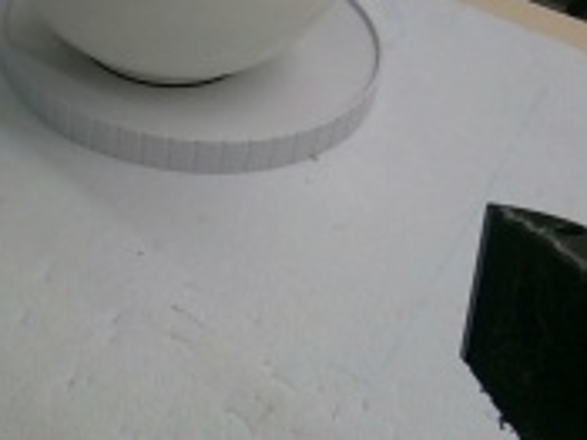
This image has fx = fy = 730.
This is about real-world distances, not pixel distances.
Determine the distance from point x=501, y=260 to point x=75, y=35.
Approximately 19.8 cm
Given 10 cm, is point x=166, y=196 nearer the camera than that?
No
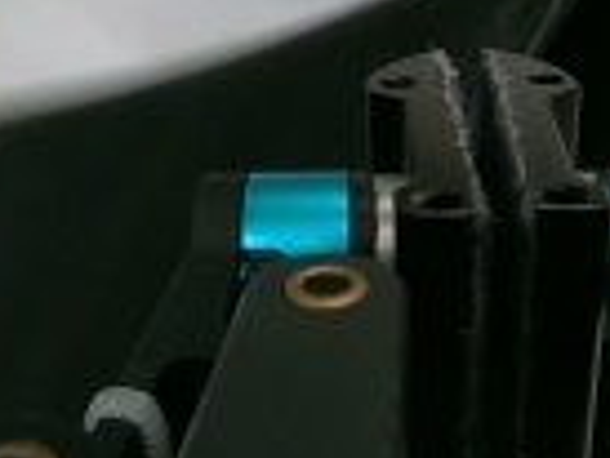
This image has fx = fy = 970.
Determine the distance from point x=527, y=162 to point x=402, y=91.
Approximately 2.3 cm
Given 5 cm, is point x=527, y=162 nearer the camera than that?
No
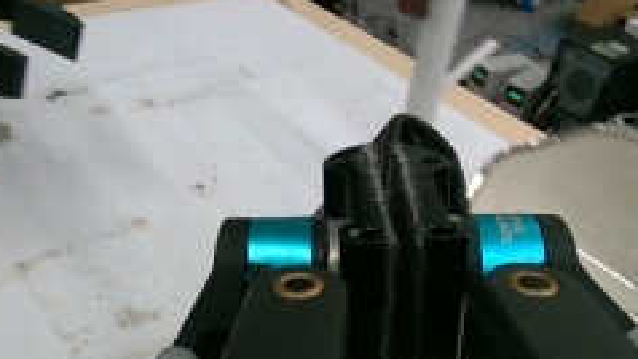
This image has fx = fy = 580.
Determine the distance from point x=408, y=33 to point x=170, y=261.
Approximately 229.5 cm
Given 20 cm, is point x=599, y=191 nearer the camera than that?
No
